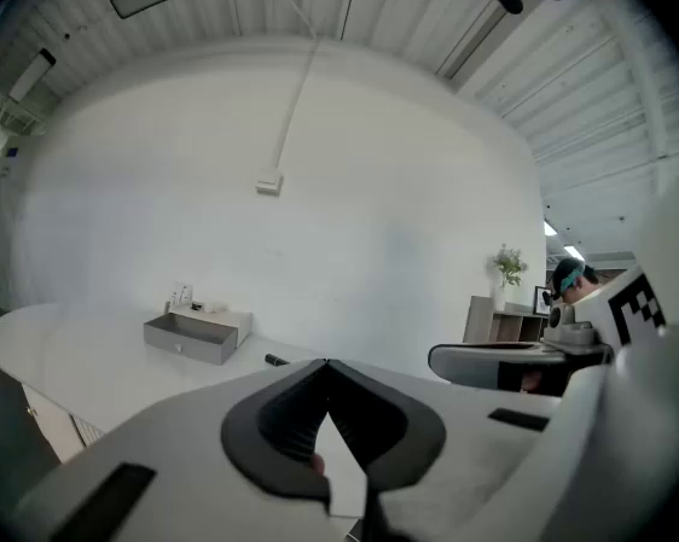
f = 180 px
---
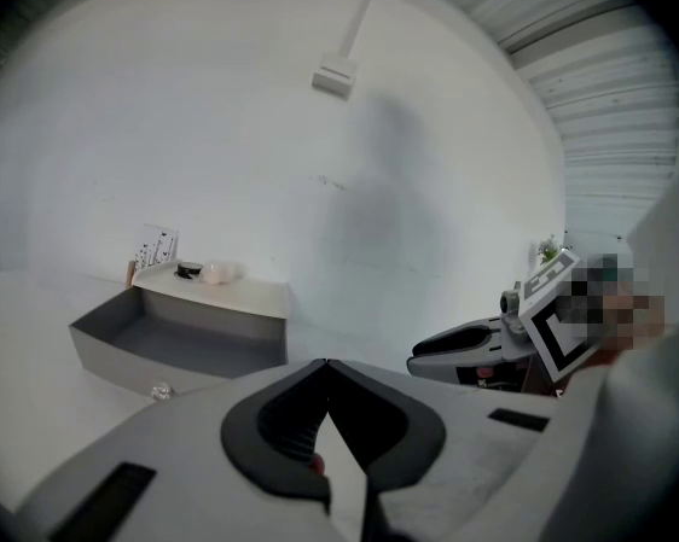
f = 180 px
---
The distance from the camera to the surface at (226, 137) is 11.1 inches.
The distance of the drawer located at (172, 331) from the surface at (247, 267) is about 7.2 inches.
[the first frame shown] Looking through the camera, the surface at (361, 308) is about 27.4 inches away.
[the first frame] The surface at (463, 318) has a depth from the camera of 31.5 inches.
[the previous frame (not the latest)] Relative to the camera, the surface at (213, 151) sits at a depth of 23.1 inches.
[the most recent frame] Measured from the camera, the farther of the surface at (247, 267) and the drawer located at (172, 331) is the surface at (247, 267).
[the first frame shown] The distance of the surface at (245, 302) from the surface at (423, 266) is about 28.8 inches.
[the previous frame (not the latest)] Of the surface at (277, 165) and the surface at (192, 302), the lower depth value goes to the surface at (192, 302).
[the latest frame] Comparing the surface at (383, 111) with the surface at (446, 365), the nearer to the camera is the surface at (446, 365).
